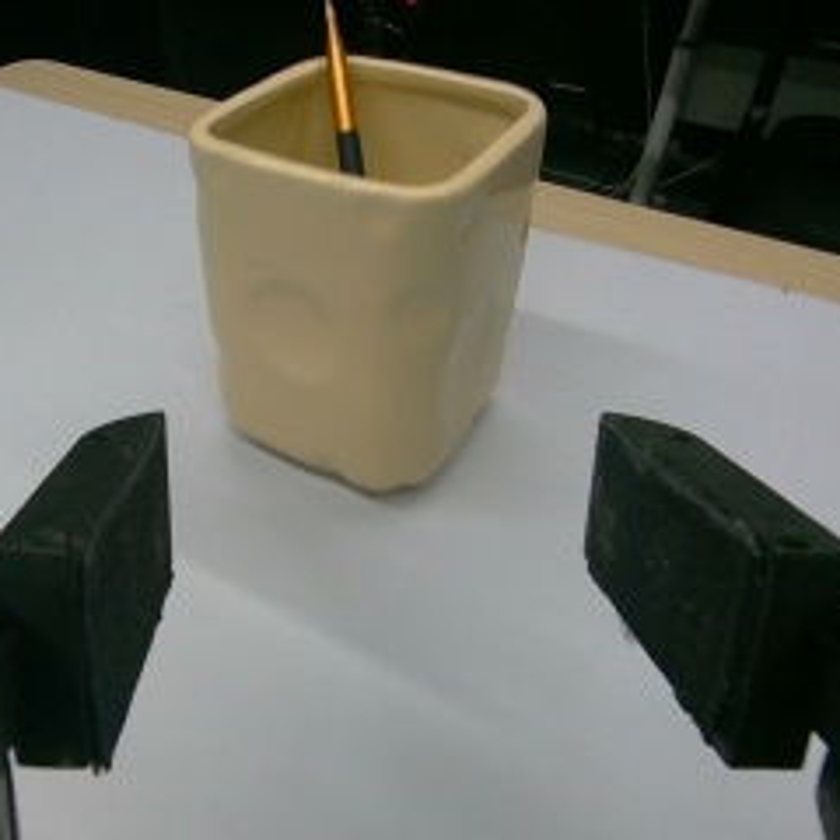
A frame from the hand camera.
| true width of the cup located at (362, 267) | 10 centimeters |
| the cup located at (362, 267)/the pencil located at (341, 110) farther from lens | The pencil |
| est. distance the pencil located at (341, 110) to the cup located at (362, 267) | 8 centimeters |
